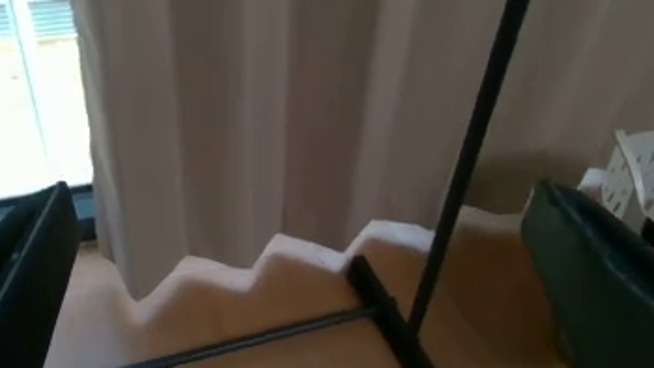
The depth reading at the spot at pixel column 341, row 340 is 1087 millimetres.
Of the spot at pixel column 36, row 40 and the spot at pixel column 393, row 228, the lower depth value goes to the spot at pixel column 36, row 40.
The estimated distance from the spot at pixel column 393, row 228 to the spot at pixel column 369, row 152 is 269 millimetres.
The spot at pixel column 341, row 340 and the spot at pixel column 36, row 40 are 753 millimetres apart.
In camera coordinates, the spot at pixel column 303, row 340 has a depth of 1076 millimetres.
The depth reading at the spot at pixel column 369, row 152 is 1098 millimetres.
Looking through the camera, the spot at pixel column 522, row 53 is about 1141 millimetres away.
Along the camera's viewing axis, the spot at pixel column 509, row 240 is 1369 millimetres out.
